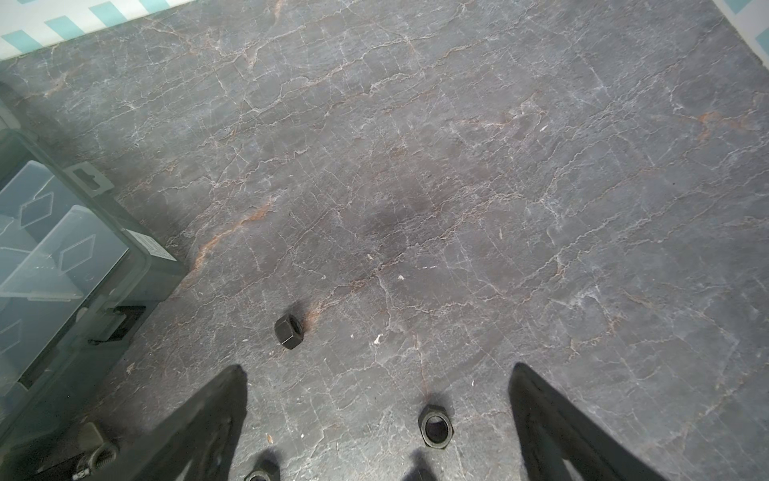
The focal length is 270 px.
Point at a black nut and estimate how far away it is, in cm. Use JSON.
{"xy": [289, 333], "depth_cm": 19.2}
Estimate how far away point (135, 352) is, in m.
0.220
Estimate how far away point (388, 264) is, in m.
0.218
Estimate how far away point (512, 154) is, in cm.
23.2
